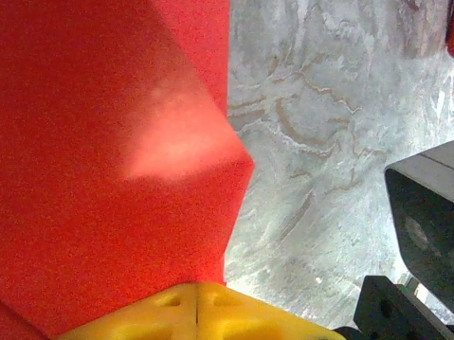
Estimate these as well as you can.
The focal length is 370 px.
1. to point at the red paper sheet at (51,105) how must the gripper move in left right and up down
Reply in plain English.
21 mm to the left and 56 mm up, then it's aligned.
